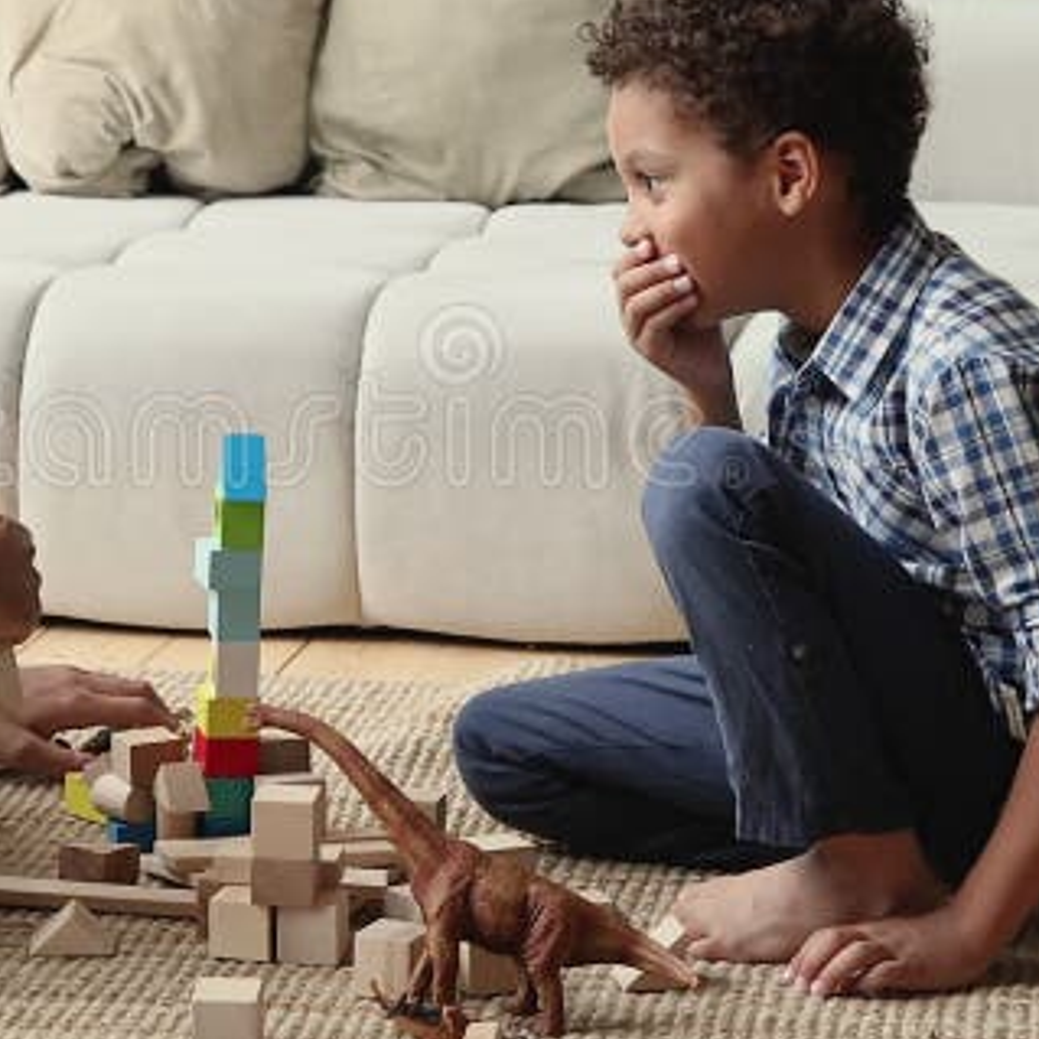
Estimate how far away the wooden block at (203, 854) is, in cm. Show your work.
Edge pixels: (154, 853), (252, 853)
Physical span ≈ 6.4 cm
Span in the image = 252 − 154 = 98 px
Focal length ≈ 3310 px
Depth = focal length × physical span / span in the image = 3310 × 6.4 / 98 = 216.2 cm
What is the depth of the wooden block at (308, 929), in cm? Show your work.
Edge pixels: (274, 929), (351, 929)
Physical span ≈ 4.8 cm
Span in the image = 351 − 274 = 77 px
Depth = focal length × physical span / span in the image = 3310 × 4.8 / 77 = 206.3 cm
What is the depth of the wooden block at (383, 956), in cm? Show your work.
Edge pixels: (385, 918), (385, 1004)
Physical span ≈ 5.1 cm
Span in the image = 1004 − 918 = 86 px
Depth = focal length × physical span / span in the image = 3310 × 5.1 / 86 = 196.3 cm
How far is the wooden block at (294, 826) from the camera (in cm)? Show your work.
Edge pixels: (287, 783), (287, 861)
Physical span ≈ 4.7 cm
Span in the image = 861 − 783 = 78 px
Depth = focal length × physical span / span in the image = 3310 × 4.7 / 78 = 199.4 cm
